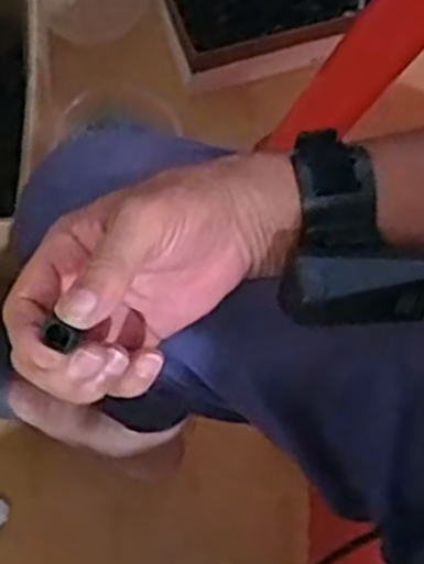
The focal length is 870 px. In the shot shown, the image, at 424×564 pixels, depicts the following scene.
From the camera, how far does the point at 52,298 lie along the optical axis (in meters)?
0.39

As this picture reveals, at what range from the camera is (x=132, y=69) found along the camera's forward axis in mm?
1014

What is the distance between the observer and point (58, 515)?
2.895 ft

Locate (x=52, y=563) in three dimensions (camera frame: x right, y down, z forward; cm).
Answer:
(-15.7, 27.2, 86.7)

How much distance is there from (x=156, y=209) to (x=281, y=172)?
8.0 cm

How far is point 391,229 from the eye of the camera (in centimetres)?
43.5

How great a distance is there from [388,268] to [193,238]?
9.3cm

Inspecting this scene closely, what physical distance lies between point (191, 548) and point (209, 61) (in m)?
0.51

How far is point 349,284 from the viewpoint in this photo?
0.41 meters

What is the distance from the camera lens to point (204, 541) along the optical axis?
0.89 m

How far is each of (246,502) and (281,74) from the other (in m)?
0.47

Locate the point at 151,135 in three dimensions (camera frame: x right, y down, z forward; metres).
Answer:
(-0.034, -0.081, 0.476)

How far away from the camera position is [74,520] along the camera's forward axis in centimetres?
88.3

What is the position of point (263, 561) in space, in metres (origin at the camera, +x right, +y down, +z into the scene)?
(0.046, 0.267, 0.889)

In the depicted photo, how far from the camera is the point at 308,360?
0.47 m

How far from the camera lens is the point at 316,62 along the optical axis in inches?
38.70
